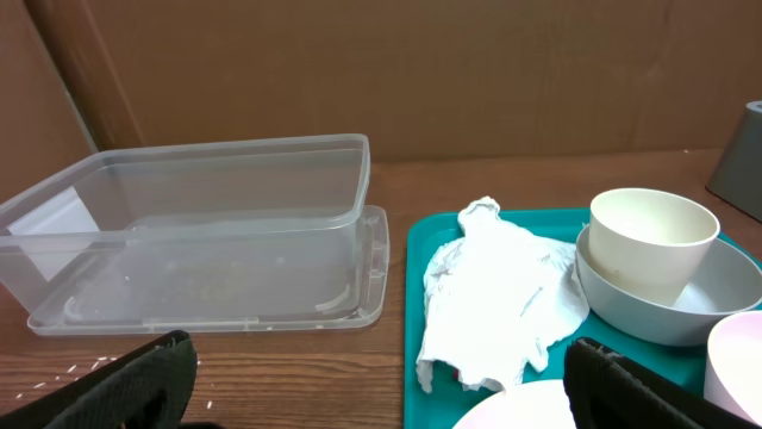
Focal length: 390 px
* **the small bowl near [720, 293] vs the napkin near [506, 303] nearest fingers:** napkin
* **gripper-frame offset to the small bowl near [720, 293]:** right: 26.3 cm, down: 11.2 cm, forward: 17.0 cm
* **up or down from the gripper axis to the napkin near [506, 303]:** down
